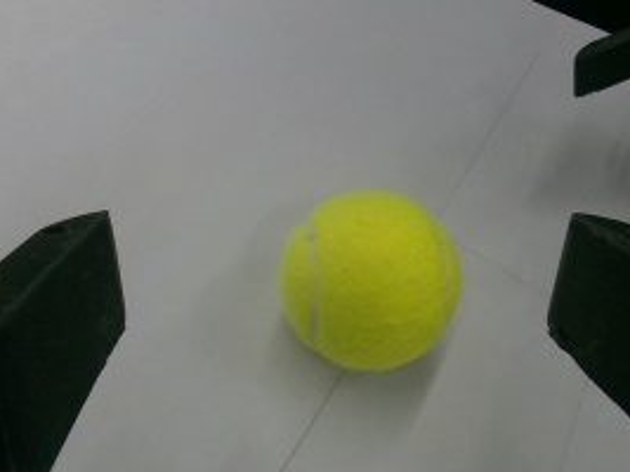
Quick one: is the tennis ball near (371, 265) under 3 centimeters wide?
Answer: No.
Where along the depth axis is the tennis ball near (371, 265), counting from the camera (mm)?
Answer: About 163 millimeters.
